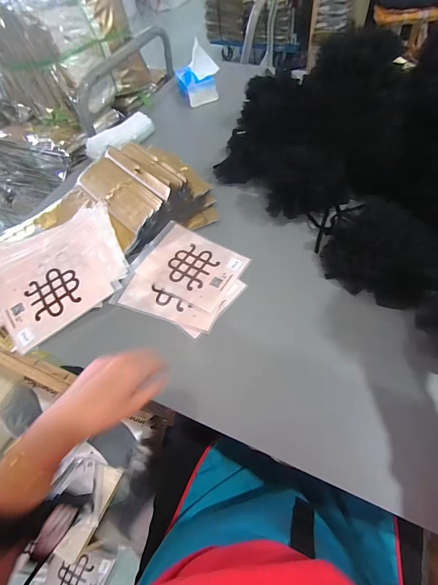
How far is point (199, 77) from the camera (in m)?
0.848
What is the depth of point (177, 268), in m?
0.589
